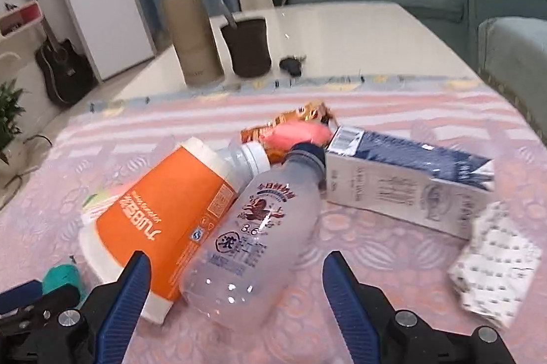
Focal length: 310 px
### Would you say the tall beige tumbler at pixel (193,33) or the blue-and-white milk carton at pixel (408,183) is farther from the camera?
tall beige tumbler

### I'm wondering whether the dark mug at pixel (245,46) is less wide than 3 cm. Reply YES or NO.
NO

### How far is the orange cup at pixel (160,227) from the dark mug at pixel (245,46)? Use centimetres.
36.8

### I'm trying to tell which is farther from the camera, the snack wrapper at pixel (315,112) or the teal packet at pixel (59,276).
snack wrapper

### What's the straight distance from the snack wrapper at pixel (315,112) over to the crumpled white wrapper at pixel (493,272)? Use centimetres.
24.5

### The dark mug at pixel (245,46) and the orange cup at pixel (160,227): which one is nearer to the camera?
orange cup

